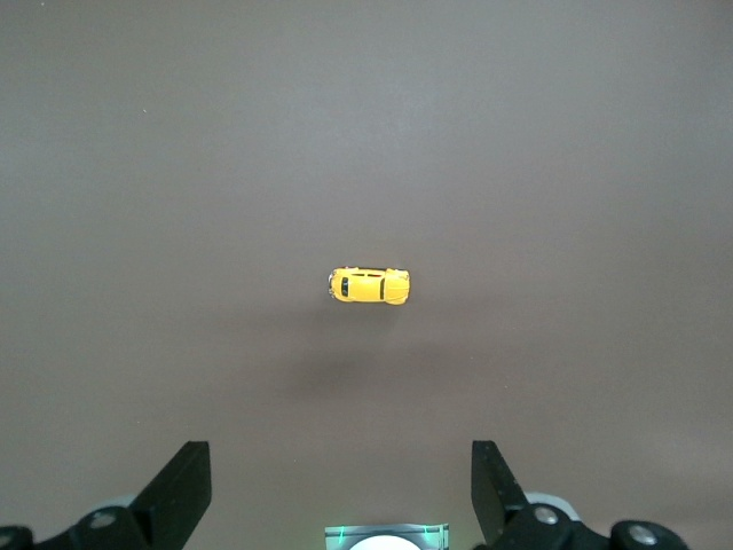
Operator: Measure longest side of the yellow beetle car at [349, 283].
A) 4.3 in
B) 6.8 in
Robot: A)
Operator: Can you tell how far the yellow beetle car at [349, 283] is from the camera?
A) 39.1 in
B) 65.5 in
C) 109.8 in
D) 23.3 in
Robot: D)
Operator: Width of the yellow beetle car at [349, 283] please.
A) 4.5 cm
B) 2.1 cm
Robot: A)
